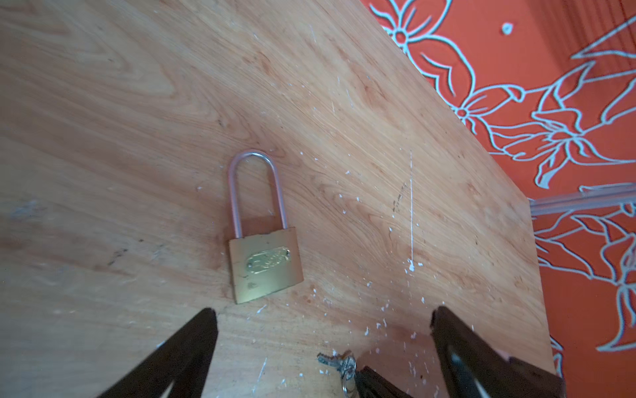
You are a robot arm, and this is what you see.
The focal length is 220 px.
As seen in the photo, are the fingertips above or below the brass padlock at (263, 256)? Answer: below
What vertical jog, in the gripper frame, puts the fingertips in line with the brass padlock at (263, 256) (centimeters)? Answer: 3.7 down
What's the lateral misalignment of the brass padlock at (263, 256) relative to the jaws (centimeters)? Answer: 4.6 to the left
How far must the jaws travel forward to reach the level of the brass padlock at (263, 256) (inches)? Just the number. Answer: 3.1
